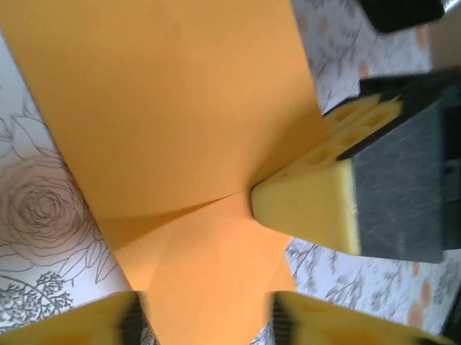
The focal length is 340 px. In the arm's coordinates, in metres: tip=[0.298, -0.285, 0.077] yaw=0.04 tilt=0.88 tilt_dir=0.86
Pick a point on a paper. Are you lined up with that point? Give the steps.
Paper: at (165, 106)
Spot straight below the gripper: (118, 283)
Error right in the image ≈ 0.001 m
Error up in the image ≈ 0.066 m
Image right, in the arm's axes = (cos(yaw), sin(yaw)) = (cos(0.04), sin(0.04)) = (0.999, 0.040)
Image up, in the arm's axes = (-sin(yaw), cos(yaw)) = (-0.040, 0.999)
Move = error right × image right + error up × image up = 0.001 × (0.999, 0.040) + 0.066 × (-0.040, 0.999) = (-0.002, 0.066) m
Target = tip + move = (0.298, -0.285) + (-0.002, 0.066) = (0.296, -0.219) m
Distance to move = √((-0.002)² + 0.066²) = 0.066 m
Lined up (within 0.02 m)? 0.066 ≥ 0.02, so no
